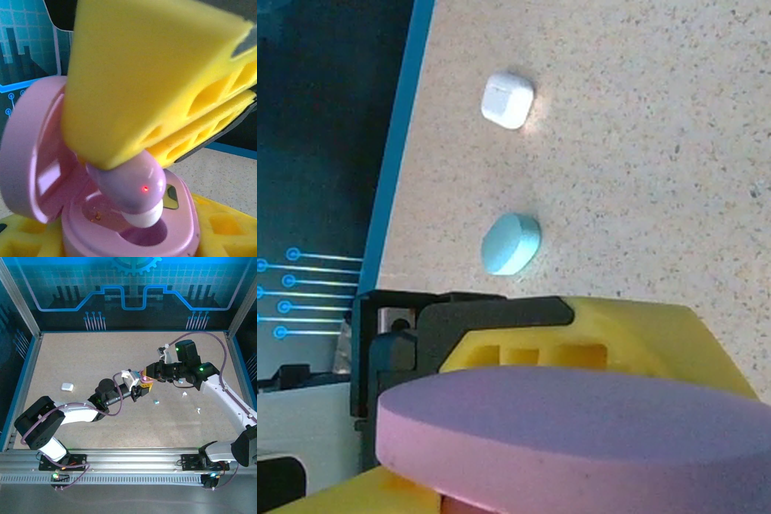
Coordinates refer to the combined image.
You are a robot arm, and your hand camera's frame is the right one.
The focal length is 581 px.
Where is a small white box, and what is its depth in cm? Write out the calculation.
Position in the image: (507, 99)
Opposite edges: (498, 125), (515, 76)
Apparent size = sqrt((515 - 498)^2 + (125 - 76)^2) = 52 px
Real size ≈ 4.4 cm
Depth = focal length * real size / apparent size = 581 * 4.4 / 52 = 49.2 cm
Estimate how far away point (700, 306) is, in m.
0.353
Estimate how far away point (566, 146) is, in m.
0.463
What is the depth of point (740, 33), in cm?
34.4
